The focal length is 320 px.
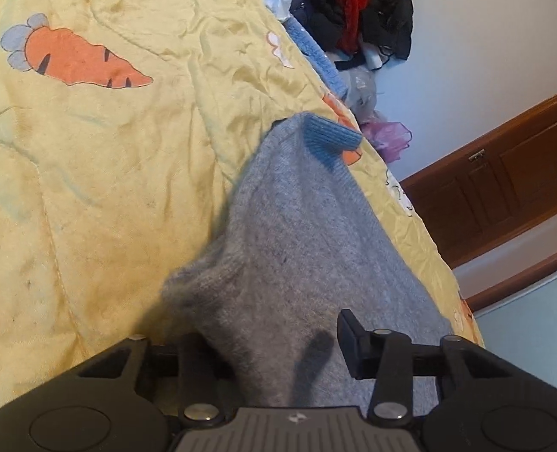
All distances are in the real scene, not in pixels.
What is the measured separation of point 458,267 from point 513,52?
179.8 cm

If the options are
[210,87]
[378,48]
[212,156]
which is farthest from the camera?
[378,48]

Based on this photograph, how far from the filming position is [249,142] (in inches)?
9.12

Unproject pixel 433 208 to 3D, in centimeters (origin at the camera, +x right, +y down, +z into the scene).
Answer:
(117.1, -14.1, 224.4)

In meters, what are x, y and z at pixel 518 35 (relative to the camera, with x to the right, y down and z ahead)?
(1.619, -1.348, 1.458)

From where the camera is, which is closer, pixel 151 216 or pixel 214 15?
pixel 151 216

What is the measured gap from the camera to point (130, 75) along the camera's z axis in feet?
0.531

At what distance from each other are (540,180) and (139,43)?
2.700m

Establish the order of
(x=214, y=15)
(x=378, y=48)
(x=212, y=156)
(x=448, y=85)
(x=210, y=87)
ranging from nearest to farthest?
1. (x=212, y=156)
2. (x=210, y=87)
3. (x=214, y=15)
4. (x=378, y=48)
5. (x=448, y=85)

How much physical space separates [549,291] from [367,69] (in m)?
1.488

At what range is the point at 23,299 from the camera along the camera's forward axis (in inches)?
3.04

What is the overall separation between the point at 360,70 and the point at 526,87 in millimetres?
1296

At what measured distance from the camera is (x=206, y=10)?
281 mm

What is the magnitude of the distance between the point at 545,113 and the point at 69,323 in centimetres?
262.8

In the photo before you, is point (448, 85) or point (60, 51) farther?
point (448, 85)

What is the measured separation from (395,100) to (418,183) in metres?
0.626

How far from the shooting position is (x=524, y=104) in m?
1.683

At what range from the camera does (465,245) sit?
2.307 meters

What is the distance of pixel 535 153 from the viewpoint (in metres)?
1.779

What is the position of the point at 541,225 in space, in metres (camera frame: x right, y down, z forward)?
(2.162, -0.029, 2.005)

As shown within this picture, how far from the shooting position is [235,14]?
332mm

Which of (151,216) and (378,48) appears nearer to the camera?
(151,216)

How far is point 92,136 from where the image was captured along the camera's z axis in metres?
0.126
